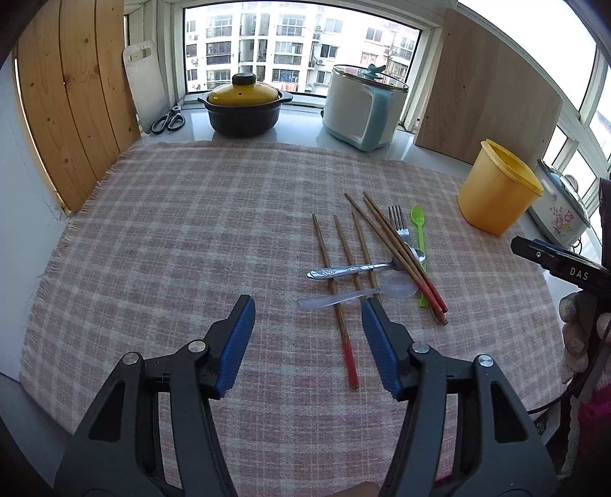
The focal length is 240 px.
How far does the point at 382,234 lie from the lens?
1.019ft

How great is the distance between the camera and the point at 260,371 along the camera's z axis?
19.2 centimetres

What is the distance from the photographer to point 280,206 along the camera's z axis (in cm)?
32.3

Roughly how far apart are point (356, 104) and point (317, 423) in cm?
48.2

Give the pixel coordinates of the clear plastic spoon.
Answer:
[358, 294]

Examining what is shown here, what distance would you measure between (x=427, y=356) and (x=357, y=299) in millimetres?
187

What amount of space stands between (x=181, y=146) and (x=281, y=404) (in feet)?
1.49

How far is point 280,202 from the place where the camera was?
0.33 meters

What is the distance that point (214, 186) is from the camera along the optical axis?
332 millimetres

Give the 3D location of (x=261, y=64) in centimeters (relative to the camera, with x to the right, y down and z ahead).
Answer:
(-12.2, -48.1, 49.8)

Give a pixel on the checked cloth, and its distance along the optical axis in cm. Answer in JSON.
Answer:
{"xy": [172, 229], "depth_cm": 27.4}

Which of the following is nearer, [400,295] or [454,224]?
[400,295]

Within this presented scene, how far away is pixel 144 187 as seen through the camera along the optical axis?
12.36 inches

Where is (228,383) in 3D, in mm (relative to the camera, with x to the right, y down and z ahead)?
(-28, 51, 70)

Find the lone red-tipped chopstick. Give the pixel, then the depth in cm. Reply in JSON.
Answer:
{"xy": [343, 330], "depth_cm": 22.3}

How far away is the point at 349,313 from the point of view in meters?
0.24

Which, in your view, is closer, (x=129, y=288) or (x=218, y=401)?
(x=218, y=401)

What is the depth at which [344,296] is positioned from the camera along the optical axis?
24.8cm

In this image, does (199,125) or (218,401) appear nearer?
(218,401)
